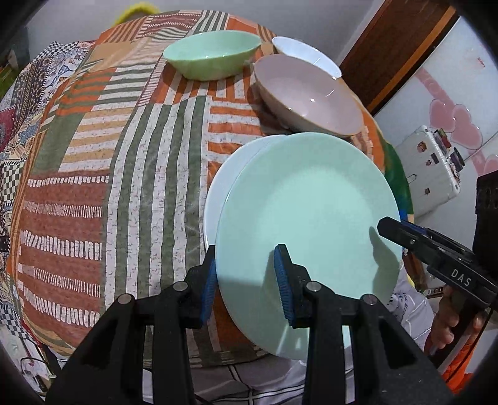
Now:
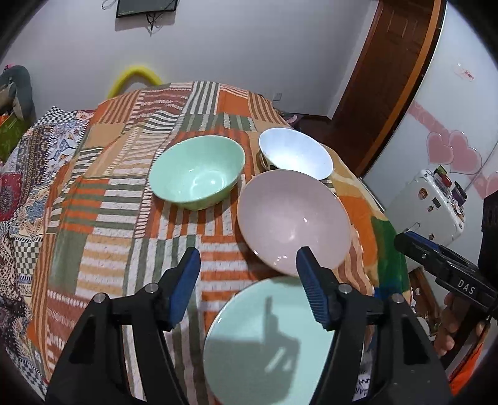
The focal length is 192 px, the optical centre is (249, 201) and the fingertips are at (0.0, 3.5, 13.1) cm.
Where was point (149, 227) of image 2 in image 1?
[155, 96]
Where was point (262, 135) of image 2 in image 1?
[274, 38]
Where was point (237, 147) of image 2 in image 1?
[252, 36]
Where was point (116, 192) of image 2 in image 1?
[122, 76]
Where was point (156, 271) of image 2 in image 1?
[157, 129]
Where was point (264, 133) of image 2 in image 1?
[276, 38]
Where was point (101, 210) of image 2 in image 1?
[104, 91]
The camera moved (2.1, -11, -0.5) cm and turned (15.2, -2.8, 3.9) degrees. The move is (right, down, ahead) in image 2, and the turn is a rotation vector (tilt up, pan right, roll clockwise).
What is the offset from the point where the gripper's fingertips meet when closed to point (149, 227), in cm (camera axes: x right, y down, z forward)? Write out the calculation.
Same point in image 1: (155, 96)
Lens distortion: too large to triangulate
Depth ≈ 24.5 cm
Right of the camera ≈ -14.4 cm
Down from the camera ≈ 3.8 cm
From the fingertips = (right, down, depth) - fingertips = (-14.4, 3.8, 24.5) - (0.0, 3.5, 13.1) = (-14.4, 0.3, 11.4) cm
Between the fingers? no
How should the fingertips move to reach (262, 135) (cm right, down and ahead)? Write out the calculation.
Same point in image 1: (274, 38)
Lens distortion: too large to triangulate
Depth ≈ 33.5 cm
Right of the camera ≈ 2.3 cm
Down from the camera ≈ -12.1 cm
From the fingertips = (right, down, depth) - fingertips = (2.3, -12.1, 33.5) - (0.0, 3.5, 13.1) = (2.3, -15.6, 20.4) cm
Between the fingers? no
